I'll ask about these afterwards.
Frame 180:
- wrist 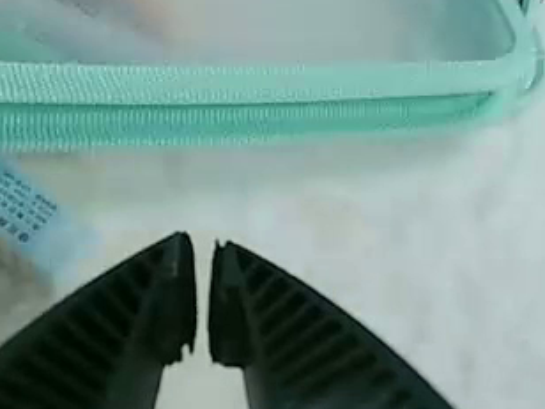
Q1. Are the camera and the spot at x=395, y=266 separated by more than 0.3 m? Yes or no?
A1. No

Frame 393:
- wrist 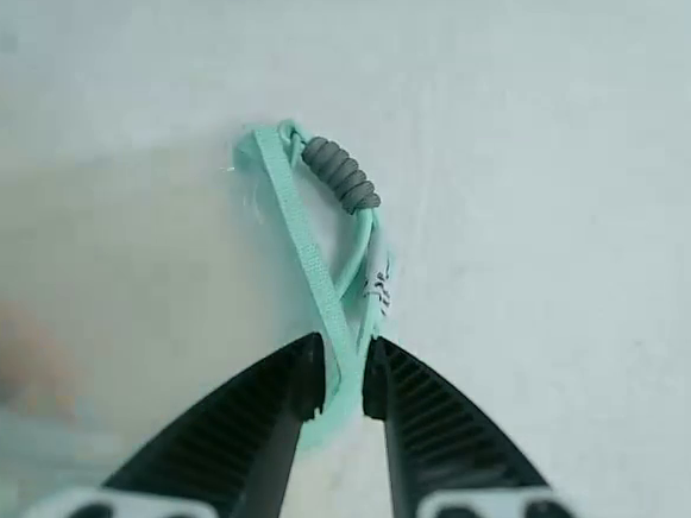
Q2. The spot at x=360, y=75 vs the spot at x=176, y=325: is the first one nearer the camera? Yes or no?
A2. No

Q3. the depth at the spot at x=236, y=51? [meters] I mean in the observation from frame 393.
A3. 0.257

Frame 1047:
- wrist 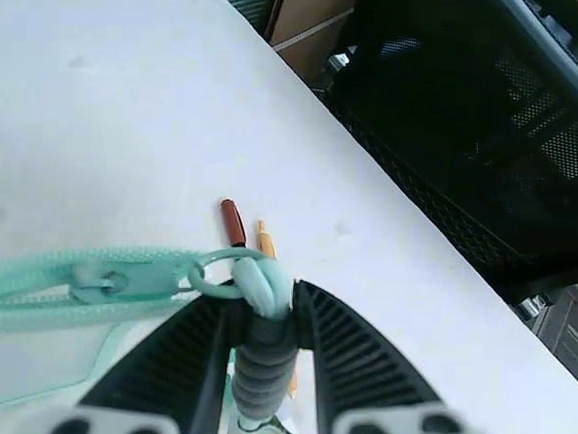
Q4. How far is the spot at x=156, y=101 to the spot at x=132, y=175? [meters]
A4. 0.088

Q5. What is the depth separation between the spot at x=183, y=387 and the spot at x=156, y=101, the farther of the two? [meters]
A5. 0.332

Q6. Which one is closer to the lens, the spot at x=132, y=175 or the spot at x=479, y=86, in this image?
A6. spot at x=132, y=175

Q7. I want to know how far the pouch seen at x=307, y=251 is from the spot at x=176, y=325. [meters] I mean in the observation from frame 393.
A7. 0.062

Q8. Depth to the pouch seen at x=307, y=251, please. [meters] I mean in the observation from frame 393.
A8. 0.230

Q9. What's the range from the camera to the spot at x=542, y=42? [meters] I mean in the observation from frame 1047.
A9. 0.376

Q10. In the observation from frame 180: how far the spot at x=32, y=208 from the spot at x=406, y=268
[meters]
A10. 0.101

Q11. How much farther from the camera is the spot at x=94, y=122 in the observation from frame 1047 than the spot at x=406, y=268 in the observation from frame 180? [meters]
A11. 0.157

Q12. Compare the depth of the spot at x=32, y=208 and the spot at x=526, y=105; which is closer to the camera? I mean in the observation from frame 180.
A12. spot at x=32, y=208

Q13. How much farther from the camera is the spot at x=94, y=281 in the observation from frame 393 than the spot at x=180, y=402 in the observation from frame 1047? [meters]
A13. 0.139

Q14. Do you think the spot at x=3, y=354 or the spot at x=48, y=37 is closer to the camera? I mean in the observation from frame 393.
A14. spot at x=3, y=354

